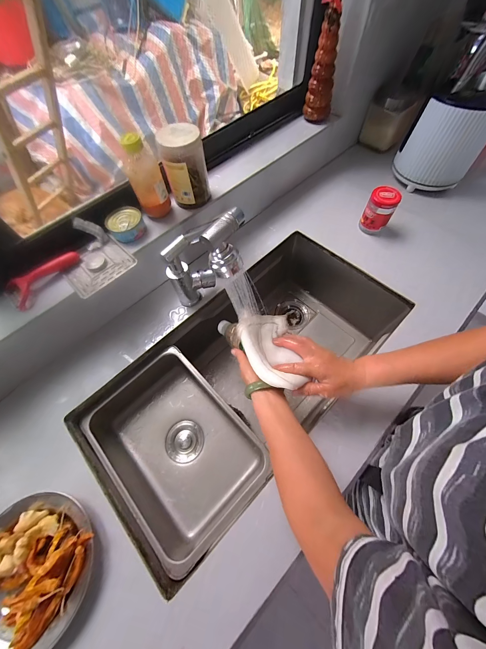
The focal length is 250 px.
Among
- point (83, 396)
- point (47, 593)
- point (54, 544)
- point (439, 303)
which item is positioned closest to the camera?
point (47, 593)

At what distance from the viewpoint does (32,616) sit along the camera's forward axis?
1.104ft

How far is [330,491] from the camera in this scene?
29.5cm

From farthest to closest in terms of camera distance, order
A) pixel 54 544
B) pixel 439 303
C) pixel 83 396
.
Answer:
pixel 83 396, pixel 439 303, pixel 54 544

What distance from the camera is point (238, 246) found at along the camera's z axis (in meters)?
0.64

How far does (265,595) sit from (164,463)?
291 mm

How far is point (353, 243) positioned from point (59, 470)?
89.4 centimetres

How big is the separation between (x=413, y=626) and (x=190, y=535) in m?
0.44

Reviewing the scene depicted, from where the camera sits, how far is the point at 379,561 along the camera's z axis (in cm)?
19.2

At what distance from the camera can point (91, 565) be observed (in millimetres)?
376

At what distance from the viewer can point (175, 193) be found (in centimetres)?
52.7

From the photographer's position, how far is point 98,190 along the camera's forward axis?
221.2 cm

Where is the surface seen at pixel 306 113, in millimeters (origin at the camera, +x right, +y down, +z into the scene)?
(178, -592, 691)

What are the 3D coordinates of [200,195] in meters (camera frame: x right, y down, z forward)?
(-0.093, -0.280, 0.533)

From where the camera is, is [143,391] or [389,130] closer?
[143,391]

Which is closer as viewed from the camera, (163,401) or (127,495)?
(127,495)

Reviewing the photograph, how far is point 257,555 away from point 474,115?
995mm

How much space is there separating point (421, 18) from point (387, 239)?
2.792 ft

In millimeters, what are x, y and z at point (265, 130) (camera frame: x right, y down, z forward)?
(64, -539, 682)

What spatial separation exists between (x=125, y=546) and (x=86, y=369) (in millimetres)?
503

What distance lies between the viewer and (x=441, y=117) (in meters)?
0.58

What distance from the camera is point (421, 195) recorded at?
71.7 cm
